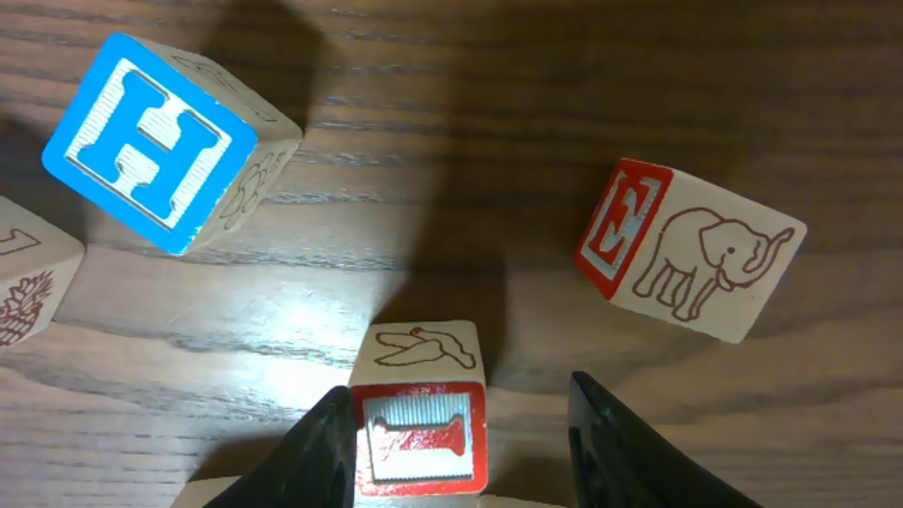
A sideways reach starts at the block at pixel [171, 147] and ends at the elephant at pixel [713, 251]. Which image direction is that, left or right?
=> Right.
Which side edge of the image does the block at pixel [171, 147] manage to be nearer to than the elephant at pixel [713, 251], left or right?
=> Left.
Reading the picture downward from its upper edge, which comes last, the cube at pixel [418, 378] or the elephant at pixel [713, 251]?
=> The cube.
